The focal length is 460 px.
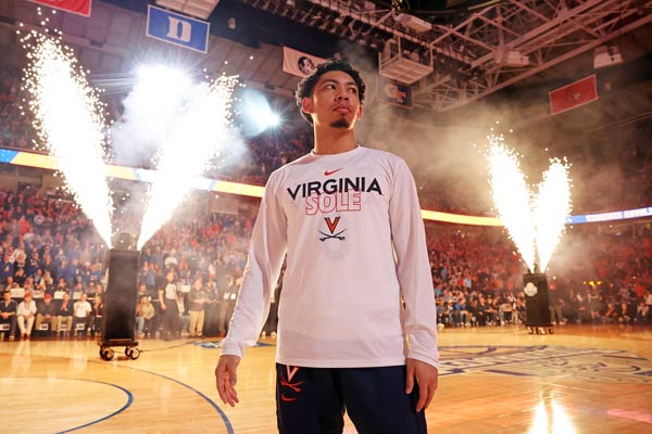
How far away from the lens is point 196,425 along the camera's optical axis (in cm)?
354

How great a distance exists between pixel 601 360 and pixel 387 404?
23.5ft

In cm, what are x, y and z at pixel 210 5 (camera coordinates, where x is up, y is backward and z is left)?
(472, -1029, 258)

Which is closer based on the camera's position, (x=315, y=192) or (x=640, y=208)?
(x=315, y=192)

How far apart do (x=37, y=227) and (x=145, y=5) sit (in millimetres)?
6906

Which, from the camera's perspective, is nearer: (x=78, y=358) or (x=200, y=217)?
(x=78, y=358)

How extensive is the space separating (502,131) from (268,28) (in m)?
13.1

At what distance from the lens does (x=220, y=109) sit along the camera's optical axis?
51.9 feet

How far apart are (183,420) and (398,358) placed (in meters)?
2.89

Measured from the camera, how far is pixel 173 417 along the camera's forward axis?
380 centimetres

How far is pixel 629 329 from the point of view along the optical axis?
13.8 m

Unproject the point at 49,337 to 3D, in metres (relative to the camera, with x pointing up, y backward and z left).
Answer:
(-2.74, -10.42, 6.25)

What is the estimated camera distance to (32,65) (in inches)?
707

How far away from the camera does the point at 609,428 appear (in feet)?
11.2

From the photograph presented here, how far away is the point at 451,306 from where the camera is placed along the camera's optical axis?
52.7 feet

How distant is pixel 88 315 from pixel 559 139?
21308mm

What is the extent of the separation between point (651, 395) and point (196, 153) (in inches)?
498

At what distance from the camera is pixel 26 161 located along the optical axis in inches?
561

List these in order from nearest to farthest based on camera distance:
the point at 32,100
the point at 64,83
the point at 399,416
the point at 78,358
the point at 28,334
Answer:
the point at 399,416, the point at 78,358, the point at 28,334, the point at 64,83, the point at 32,100

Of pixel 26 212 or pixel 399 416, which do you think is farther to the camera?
pixel 26 212

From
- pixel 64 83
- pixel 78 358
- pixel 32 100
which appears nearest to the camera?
pixel 78 358

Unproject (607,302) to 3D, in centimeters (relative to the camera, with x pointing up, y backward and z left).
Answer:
(-318, -1720, -1053)

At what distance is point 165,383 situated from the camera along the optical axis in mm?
5312
